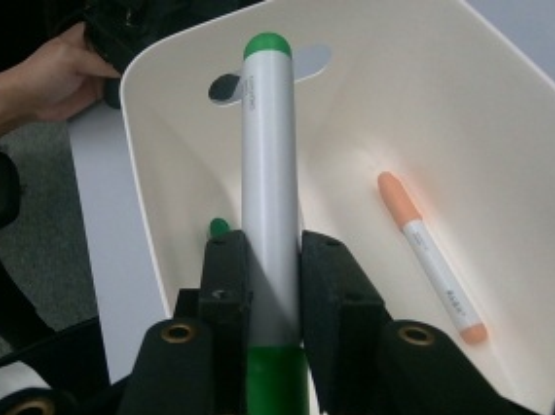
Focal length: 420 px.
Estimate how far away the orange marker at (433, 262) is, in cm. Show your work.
Actual span ≈ 13.4 cm
Endpoints: (382, 173), (480, 344)
Apparent span = √((480 − 382)² + (344 − 173)²) = 197 px
Distance from the camera = focal length × actual span / apparent span = 420 × 13.4 / 197 = 28.6 cm
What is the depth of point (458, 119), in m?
0.249
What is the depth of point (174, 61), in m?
0.245
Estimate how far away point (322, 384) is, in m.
0.079
